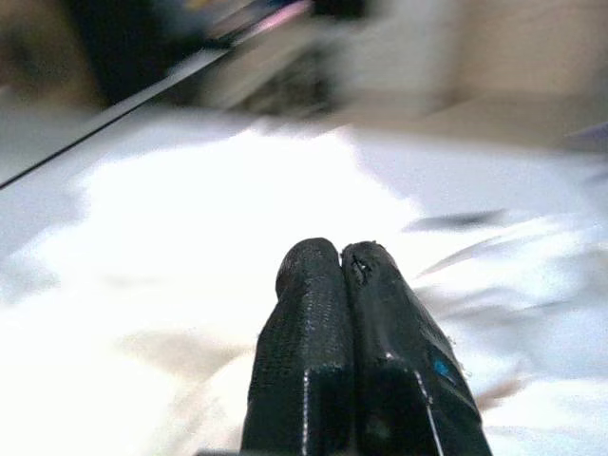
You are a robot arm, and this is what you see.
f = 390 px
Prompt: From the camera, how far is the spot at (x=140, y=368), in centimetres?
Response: Somewhere near 26.1 cm.

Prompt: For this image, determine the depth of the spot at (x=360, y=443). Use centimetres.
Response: Close to 6.0 cm.

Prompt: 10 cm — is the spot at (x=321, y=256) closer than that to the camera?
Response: Yes

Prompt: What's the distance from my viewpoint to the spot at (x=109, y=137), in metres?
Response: 0.603 m, roughly.

